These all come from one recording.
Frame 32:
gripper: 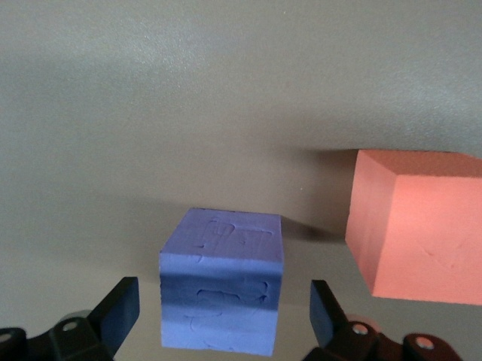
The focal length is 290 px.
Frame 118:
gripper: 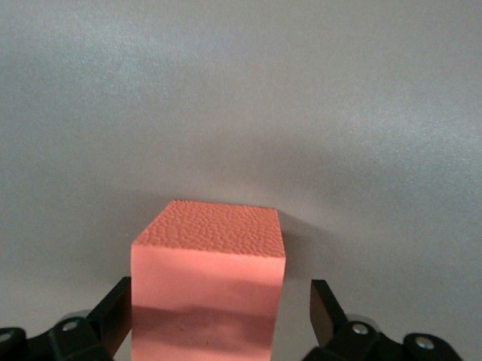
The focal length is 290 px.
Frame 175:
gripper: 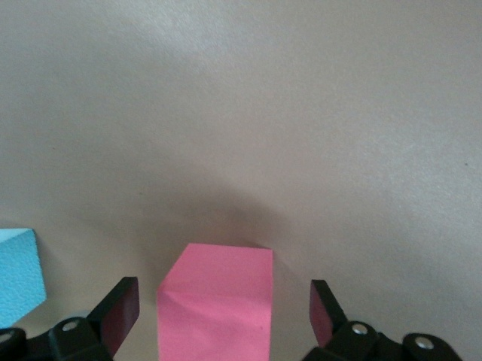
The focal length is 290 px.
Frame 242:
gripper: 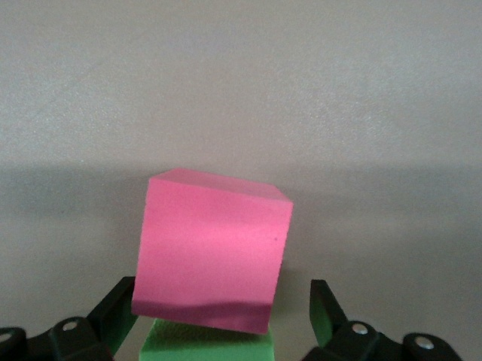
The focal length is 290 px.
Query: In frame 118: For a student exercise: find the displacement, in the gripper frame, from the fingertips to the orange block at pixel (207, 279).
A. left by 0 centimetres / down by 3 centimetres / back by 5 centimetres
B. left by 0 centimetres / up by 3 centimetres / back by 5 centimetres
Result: B. left by 0 centimetres / up by 3 centimetres / back by 5 centimetres
